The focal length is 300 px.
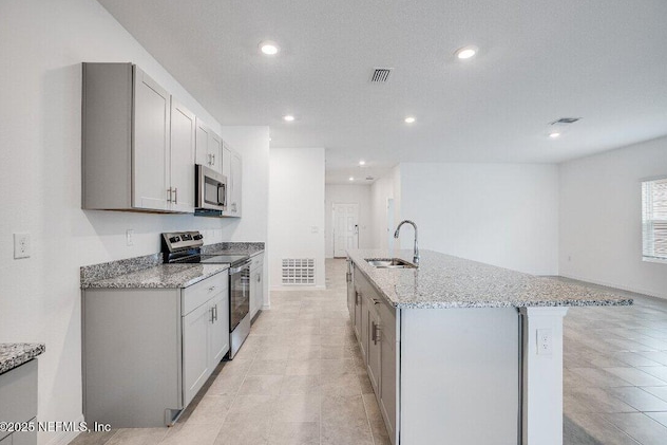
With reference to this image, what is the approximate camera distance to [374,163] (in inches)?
281

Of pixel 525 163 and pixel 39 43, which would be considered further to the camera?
pixel 525 163

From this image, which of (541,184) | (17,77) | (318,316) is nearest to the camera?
(17,77)

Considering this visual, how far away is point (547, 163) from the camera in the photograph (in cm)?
708

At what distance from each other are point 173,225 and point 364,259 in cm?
190

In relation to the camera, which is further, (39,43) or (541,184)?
(541,184)

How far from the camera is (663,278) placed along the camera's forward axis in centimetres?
489

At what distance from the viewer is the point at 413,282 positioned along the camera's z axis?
1.73m

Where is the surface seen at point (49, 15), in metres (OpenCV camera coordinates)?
(-1.51, -1.10, 1.59)

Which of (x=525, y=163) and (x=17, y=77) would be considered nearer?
(x=17, y=77)

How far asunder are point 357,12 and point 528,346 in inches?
86.9

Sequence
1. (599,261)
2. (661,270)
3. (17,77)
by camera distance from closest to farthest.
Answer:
(17,77) < (661,270) < (599,261)

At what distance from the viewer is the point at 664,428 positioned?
1.87 metres

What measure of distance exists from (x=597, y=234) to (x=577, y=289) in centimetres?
610

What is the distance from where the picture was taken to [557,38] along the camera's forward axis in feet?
7.53

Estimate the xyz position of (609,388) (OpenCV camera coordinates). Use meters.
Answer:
(2.09, 1.26, 2.29)

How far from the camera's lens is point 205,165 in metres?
2.91

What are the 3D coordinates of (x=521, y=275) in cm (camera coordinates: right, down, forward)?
(122, 34, 195)

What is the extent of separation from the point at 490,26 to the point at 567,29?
57cm

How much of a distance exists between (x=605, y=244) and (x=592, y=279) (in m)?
0.81

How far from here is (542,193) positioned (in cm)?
715

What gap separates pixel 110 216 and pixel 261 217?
2399mm

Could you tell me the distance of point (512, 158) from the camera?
656 centimetres
